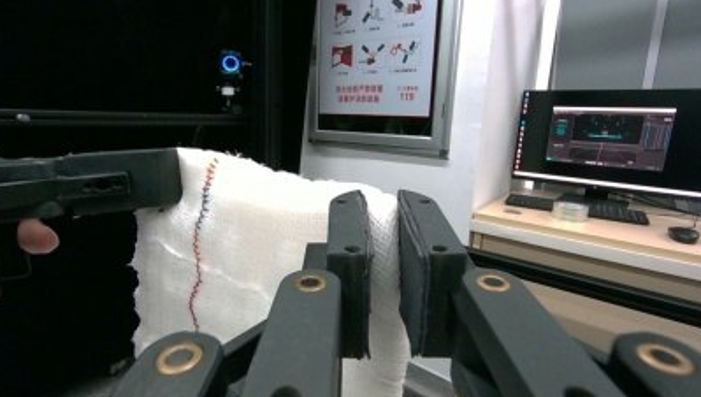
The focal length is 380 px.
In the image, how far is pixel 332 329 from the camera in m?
0.06

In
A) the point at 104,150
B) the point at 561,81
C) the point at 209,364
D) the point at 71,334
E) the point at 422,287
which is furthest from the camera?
the point at 561,81

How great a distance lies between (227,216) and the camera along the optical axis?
15.3cm

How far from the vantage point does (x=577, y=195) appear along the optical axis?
153.0 cm

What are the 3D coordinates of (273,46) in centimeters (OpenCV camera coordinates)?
(-27.2, -53.5, 133.6)

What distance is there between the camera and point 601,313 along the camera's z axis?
113.6cm

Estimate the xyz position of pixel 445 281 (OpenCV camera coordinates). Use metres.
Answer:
(0.019, 0.017, 0.079)

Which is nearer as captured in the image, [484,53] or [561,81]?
[484,53]

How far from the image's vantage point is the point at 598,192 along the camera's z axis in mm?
1479

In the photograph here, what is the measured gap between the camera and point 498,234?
123.6 centimetres

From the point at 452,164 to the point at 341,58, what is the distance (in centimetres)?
60.1

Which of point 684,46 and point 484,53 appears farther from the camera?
point 684,46

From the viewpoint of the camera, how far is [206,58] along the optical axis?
52.12 inches

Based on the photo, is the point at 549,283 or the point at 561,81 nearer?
the point at 549,283

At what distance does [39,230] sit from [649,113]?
5.334 feet

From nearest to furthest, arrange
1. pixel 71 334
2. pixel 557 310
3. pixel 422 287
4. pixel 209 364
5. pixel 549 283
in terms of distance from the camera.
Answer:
pixel 209 364, pixel 422 287, pixel 549 283, pixel 557 310, pixel 71 334

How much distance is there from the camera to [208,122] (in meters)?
1.28

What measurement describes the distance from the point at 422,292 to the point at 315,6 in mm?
1483

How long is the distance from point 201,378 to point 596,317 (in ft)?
4.51

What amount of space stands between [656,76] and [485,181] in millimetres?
779

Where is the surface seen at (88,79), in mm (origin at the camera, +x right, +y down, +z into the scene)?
(-734, -333, 1055)

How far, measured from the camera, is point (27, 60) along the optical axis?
94.2cm

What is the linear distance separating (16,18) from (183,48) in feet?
1.40
